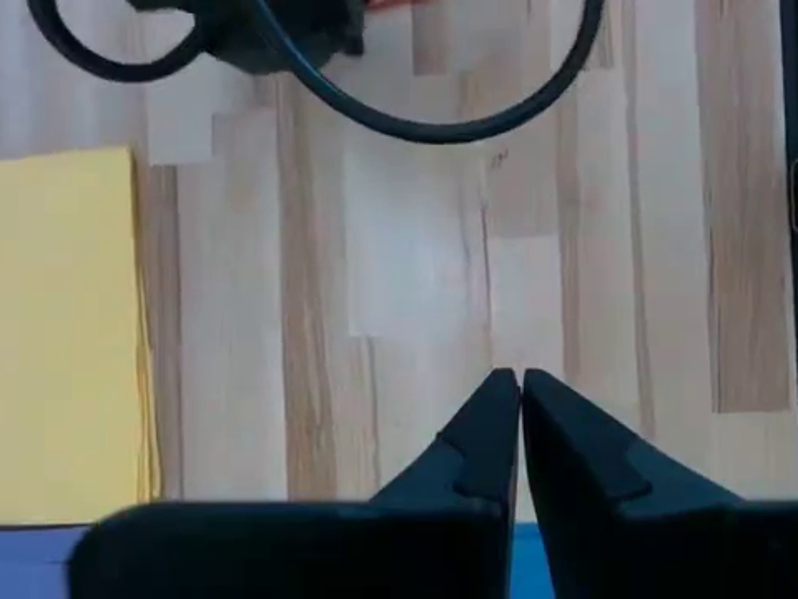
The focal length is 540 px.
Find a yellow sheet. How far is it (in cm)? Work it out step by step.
Position in the image: (47, 431)
Endpoints: (22, 161), (50, 522)
Apparent span = sqrt((50 - 22)**2 + (522 - 161)**2) = 362 px
Actual span ~ 24.7 cm
Depth = focal length * actual span / apparent span = 540 * 24.7 / 362 = 36.8 cm
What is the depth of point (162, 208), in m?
0.362
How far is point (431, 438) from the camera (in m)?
0.349
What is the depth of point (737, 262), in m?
0.338
